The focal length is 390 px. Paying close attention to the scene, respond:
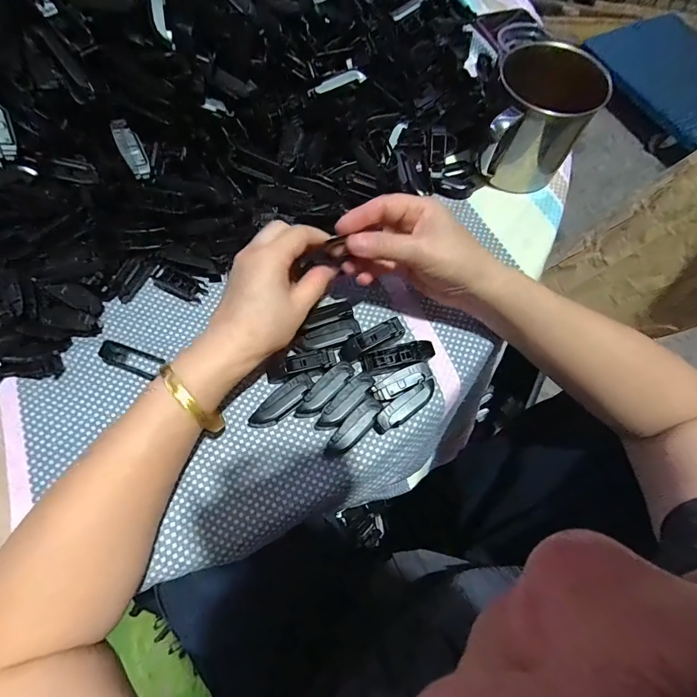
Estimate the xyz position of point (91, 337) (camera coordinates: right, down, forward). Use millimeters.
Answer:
(-216, -10, 325)

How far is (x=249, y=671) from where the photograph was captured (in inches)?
10.93

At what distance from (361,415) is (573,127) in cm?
31.4

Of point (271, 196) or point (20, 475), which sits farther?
point (271, 196)

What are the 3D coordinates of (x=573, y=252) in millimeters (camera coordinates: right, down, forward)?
(594, -254, 1020)

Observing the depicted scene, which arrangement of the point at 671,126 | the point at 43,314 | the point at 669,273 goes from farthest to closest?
the point at 671,126, the point at 669,273, the point at 43,314

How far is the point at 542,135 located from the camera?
0.351 metres

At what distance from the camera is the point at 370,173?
364mm

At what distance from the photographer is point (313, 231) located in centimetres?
29.2

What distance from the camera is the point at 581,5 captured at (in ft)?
6.390

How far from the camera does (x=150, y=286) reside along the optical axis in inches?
13.40

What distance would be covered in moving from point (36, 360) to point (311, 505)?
0.811ft

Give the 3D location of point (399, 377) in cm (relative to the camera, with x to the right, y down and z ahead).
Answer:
(3.9, 2.3, 29.9)

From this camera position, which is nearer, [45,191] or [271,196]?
[45,191]

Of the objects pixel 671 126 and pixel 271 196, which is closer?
pixel 271 196

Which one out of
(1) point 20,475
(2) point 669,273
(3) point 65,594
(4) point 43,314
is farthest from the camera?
(2) point 669,273

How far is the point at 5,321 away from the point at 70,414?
3.56 inches

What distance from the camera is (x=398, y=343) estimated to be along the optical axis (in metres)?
0.328

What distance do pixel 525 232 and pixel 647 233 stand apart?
68.6 centimetres

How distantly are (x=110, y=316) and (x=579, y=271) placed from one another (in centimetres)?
105.8

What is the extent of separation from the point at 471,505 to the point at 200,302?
1.337 ft

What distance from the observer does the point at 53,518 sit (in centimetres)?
22.5

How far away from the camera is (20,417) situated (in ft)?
0.962
